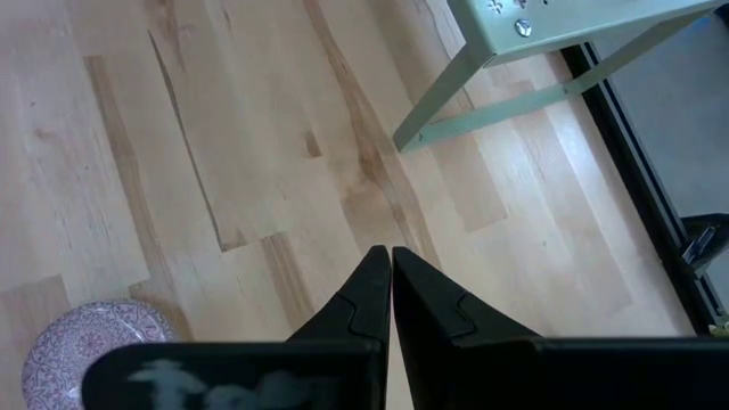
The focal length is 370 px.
- Checking: how far is the spot at (597,273) from my camera right now? Use a full sentence.
- The depth of the spot at (597,273) is 322 millimetres.
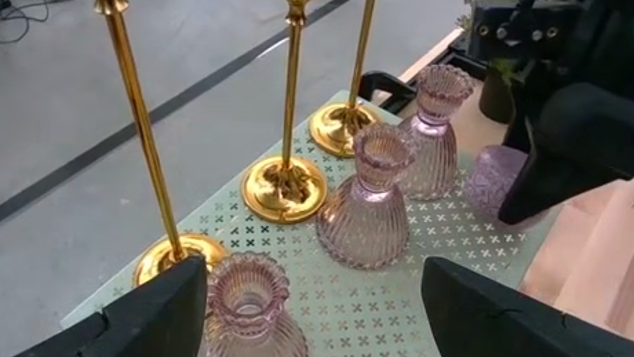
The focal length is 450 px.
- Checking: how far is the spot at (14,192) from my camera right now? Use a full sentence.
- The depth of the spot at (14,192) is 1493 millimetres.
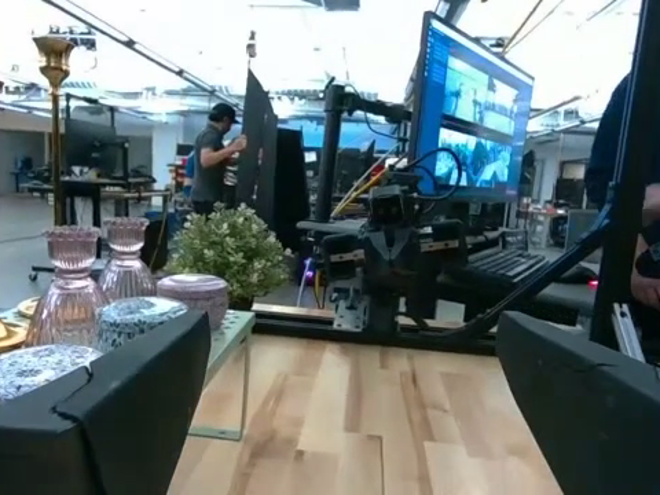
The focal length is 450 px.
- Checking: how far is the spot at (393,365) from my camera right now? Use a full sentence.
- The depth of the spot at (393,365) is 517 millimetres.
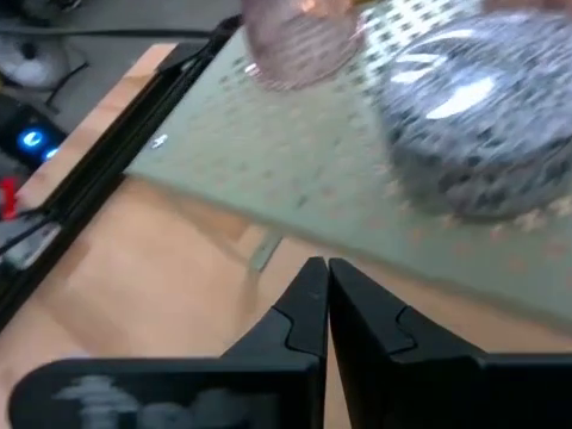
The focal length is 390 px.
- Checking: how far is the spot at (180,353) from my camera right now? Use a full sentence.
- The depth of the spot at (180,353) is 307 millimetres.
